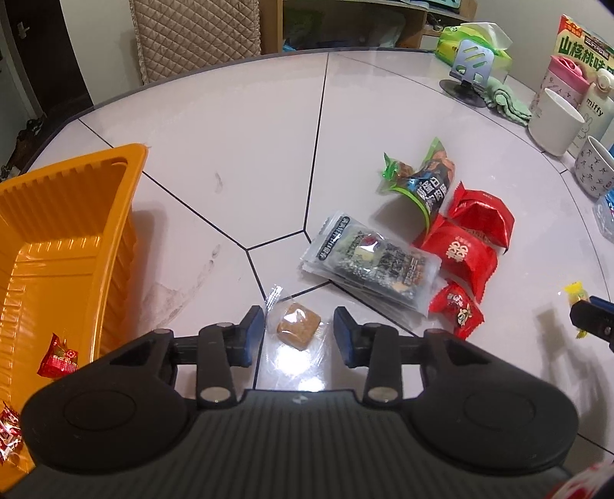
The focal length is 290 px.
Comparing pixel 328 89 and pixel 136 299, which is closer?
pixel 136 299

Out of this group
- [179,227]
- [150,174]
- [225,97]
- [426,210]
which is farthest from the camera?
[225,97]

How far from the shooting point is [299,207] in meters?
0.23

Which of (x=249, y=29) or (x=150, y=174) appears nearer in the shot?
(x=150, y=174)

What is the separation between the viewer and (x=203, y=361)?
7.6 centimetres

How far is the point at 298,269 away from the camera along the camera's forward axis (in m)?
0.20

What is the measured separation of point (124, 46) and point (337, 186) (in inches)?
47.63

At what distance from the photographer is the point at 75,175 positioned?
161 mm

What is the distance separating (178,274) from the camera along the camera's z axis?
190mm

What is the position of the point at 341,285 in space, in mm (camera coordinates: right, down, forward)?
(28, 29, 190)

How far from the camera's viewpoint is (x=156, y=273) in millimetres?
189

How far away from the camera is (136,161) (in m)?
0.16

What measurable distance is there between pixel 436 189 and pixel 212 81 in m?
0.34

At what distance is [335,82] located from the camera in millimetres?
351

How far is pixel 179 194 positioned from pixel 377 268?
0.17m

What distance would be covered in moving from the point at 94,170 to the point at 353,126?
9.98 inches

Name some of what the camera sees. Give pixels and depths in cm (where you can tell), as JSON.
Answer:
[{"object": "orange tray", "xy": [46, 246]}, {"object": "green-black pack", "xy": [426, 184], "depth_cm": 20.4}, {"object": "small red candy", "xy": [457, 309], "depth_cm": 15.9}, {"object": "grey seaweed pack", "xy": [370, 263], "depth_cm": 17.2}]

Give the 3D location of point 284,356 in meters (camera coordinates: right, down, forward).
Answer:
(-0.009, 0.069, 0.163)
